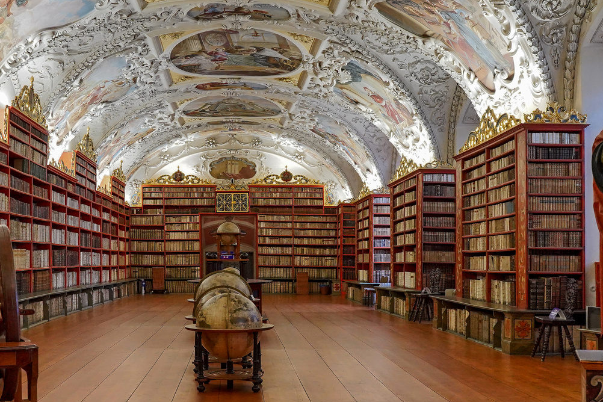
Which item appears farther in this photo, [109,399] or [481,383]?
[481,383]

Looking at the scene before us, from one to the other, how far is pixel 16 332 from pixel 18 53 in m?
9.08

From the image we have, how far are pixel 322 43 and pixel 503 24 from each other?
200 inches

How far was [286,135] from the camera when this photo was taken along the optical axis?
25.0m

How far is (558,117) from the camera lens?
1038 centimetres

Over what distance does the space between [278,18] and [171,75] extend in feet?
15.7

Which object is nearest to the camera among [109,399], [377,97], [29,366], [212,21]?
[29,366]

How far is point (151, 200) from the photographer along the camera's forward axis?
2658cm

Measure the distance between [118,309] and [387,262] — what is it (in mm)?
8708

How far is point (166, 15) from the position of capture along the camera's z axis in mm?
13221

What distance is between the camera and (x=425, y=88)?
15.2m

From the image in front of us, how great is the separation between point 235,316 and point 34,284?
8.75 metres

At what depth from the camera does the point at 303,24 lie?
13922mm

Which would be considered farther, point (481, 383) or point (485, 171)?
point (485, 171)

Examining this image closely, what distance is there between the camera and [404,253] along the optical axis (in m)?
17.1

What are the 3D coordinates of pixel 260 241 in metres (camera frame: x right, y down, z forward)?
(-1.65, 1.61, 26.53)

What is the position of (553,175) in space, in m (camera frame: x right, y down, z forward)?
(3.73, -0.38, 10.45)

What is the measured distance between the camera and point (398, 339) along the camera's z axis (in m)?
11.4

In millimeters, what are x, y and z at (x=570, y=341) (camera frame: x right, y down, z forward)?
(3591, 1893, 9431)

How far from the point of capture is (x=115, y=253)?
2337 centimetres

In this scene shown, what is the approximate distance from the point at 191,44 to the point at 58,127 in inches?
151

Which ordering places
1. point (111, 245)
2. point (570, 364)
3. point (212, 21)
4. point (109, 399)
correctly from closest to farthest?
point (109, 399) → point (570, 364) → point (212, 21) → point (111, 245)

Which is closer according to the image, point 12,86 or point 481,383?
point 481,383
